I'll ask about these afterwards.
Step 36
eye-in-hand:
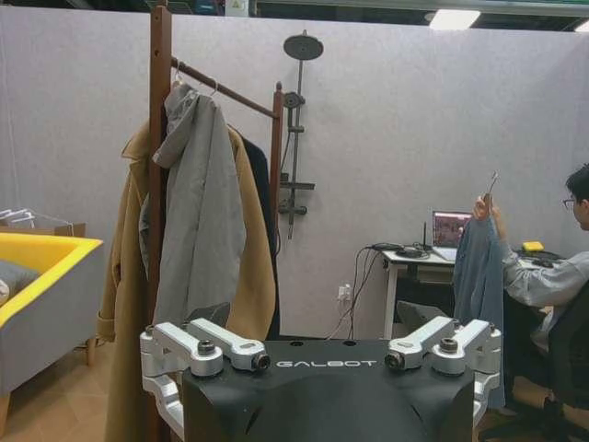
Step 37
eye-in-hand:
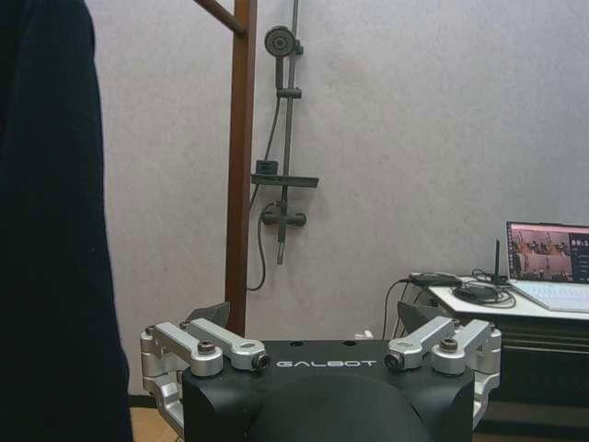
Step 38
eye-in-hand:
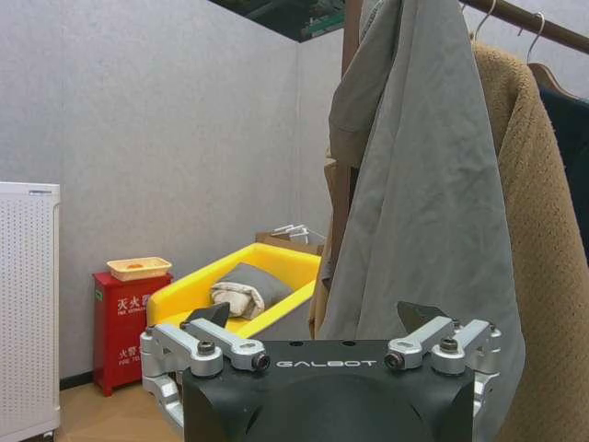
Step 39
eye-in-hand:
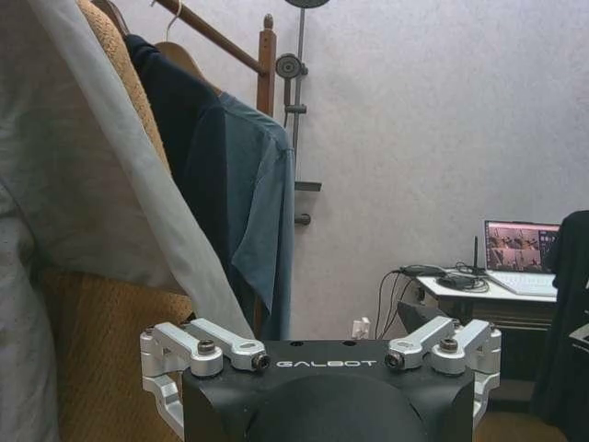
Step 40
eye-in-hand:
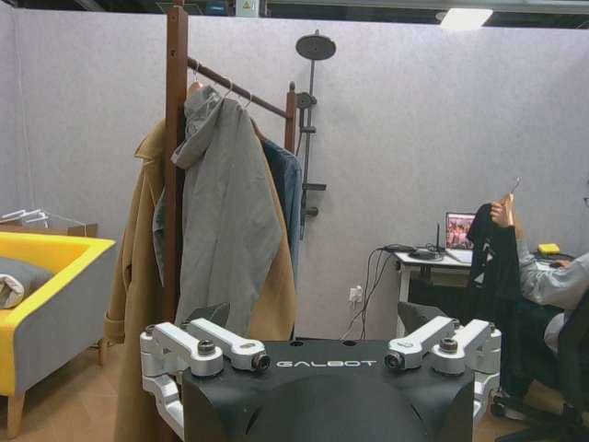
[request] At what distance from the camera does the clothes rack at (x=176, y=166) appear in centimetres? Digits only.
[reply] 91
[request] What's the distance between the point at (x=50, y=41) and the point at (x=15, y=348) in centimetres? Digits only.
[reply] 216
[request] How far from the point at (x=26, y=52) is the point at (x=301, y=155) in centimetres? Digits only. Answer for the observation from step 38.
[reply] 166
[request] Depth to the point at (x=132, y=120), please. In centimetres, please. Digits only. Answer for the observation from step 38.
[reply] 193
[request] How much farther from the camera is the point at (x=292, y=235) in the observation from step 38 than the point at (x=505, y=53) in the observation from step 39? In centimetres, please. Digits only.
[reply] 78
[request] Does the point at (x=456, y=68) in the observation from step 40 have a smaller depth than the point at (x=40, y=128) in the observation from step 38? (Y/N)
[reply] N
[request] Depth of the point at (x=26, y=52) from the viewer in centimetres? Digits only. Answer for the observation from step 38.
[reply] 159
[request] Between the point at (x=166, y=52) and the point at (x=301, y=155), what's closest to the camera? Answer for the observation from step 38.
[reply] point at (x=166, y=52)
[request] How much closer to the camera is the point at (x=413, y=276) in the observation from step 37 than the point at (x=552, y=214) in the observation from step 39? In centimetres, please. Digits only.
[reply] 40
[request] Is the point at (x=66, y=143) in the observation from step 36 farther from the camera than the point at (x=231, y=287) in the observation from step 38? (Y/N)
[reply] Y
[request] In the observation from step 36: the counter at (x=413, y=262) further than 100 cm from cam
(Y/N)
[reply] Y
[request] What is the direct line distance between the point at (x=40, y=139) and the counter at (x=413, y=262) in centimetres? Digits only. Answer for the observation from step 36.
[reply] 266
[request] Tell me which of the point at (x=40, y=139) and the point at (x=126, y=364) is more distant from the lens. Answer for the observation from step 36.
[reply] point at (x=40, y=139)
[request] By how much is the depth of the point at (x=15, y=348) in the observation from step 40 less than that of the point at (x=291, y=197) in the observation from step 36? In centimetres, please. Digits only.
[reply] 101
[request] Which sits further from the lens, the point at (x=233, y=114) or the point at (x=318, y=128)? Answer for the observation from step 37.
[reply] point at (x=318, y=128)
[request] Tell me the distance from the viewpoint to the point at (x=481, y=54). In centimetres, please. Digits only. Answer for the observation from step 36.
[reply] 237
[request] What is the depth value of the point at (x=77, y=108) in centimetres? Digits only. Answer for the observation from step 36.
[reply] 252
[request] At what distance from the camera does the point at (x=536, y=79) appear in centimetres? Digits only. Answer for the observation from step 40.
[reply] 233
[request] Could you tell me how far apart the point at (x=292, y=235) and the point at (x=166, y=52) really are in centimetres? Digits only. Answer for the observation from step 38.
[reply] 135
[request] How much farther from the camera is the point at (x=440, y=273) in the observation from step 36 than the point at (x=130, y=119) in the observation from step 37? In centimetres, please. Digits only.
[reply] 39
